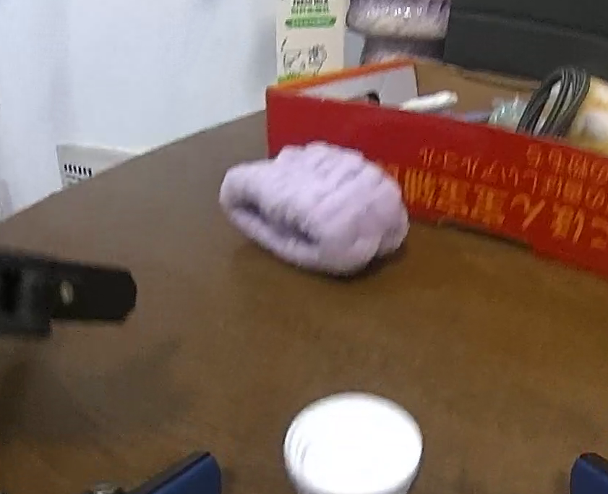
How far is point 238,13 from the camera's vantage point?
76.4 cm

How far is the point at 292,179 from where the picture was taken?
26.1cm

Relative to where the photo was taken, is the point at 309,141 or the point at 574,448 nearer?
the point at 574,448

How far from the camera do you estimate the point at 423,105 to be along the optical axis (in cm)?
36.5

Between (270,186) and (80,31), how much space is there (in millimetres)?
965

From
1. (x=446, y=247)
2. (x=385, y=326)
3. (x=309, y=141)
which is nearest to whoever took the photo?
(x=385, y=326)

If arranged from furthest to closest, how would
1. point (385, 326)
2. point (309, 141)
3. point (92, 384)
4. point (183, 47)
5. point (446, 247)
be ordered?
point (183, 47) > point (309, 141) > point (446, 247) > point (385, 326) > point (92, 384)

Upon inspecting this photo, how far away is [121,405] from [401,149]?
20.8 centimetres

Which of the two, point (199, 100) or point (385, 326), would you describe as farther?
point (199, 100)

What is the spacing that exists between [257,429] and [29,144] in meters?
1.35

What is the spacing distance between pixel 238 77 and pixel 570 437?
75.4cm

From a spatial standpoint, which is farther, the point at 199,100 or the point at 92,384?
the point at 199,100

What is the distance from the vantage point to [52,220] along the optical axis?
36.6 cm

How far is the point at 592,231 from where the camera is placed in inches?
10.15

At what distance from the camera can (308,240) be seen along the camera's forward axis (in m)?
0.26

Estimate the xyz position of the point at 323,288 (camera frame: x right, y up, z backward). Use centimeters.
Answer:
(0.9, -2.0, -26.2)

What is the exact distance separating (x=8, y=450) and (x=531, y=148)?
0.914 ft

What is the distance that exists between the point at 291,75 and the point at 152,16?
1.540 ft

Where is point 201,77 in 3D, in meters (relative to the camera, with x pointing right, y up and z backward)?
(-0.176, 0.282, -0.855)

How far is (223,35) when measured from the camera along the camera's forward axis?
0.80 meters

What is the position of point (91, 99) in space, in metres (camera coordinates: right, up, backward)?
(-0.455, 0.320, -1.051)

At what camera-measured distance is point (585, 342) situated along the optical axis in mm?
214

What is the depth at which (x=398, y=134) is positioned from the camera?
306 mm
